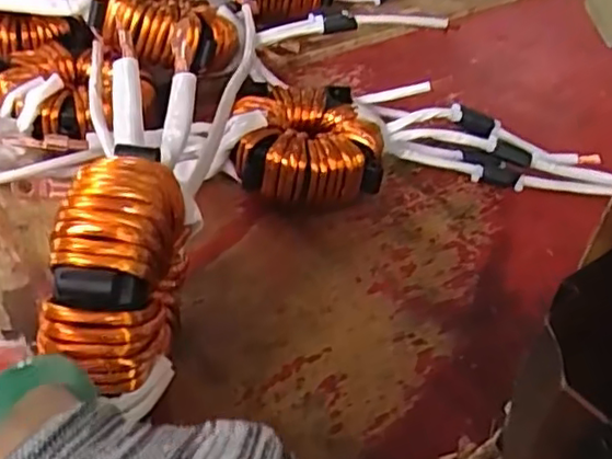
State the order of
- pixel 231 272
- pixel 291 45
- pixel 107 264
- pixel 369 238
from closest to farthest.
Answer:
pixel 107 264
pixel 231 272
pixel 369 238
pixel 291 45

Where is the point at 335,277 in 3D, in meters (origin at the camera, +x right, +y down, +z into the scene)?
(0.020, 0.033, 0.469)

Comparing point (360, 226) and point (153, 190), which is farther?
point (360, 226)

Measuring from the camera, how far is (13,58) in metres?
0.546

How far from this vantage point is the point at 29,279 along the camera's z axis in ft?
1.426

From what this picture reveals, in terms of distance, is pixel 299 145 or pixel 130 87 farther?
pixel 299 145

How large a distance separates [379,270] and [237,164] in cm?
13.2

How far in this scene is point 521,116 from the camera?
0.666 meters

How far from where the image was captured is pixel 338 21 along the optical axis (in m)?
0.591

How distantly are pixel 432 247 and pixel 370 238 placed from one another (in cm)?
4.6

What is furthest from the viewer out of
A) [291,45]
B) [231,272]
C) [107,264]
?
[291,45]

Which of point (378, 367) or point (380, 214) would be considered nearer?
point (378, 367)

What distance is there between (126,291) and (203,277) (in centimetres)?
16.5

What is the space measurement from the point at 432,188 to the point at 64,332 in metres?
0.346

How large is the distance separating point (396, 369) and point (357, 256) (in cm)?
10.0

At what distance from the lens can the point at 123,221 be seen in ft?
0.957

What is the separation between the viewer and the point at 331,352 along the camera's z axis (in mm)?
419

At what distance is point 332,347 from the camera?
1.387 feet

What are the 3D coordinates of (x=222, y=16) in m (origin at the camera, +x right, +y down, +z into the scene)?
(-0.070, -0.178, 0.574)

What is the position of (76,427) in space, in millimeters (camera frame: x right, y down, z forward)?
(-73, 63, 218)

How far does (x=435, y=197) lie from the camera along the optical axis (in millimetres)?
547

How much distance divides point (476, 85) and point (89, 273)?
0.523m

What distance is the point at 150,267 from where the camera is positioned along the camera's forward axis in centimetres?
29.4
